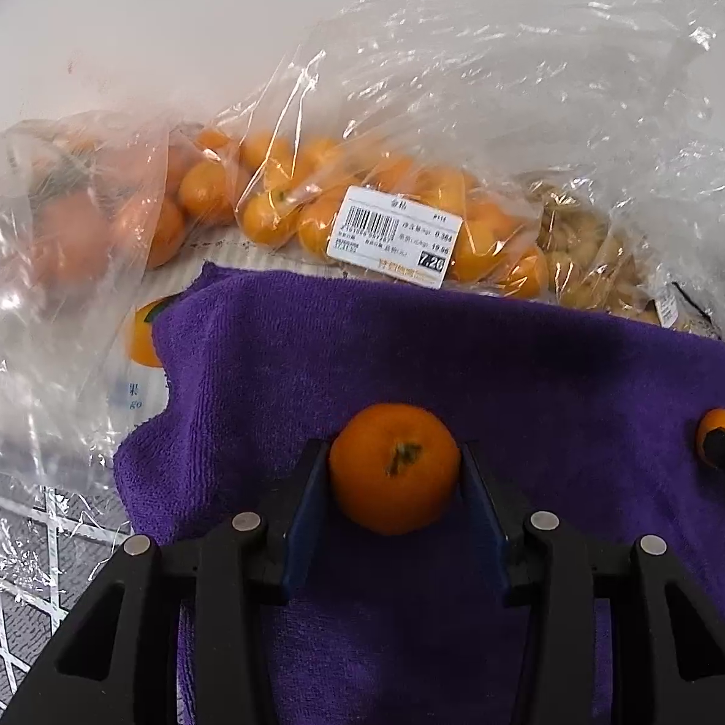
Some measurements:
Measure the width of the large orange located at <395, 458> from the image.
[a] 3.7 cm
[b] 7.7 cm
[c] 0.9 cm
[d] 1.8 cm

a

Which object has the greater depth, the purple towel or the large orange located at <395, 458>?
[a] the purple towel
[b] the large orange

a

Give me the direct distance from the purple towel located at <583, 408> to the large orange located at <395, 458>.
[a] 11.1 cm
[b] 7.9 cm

a

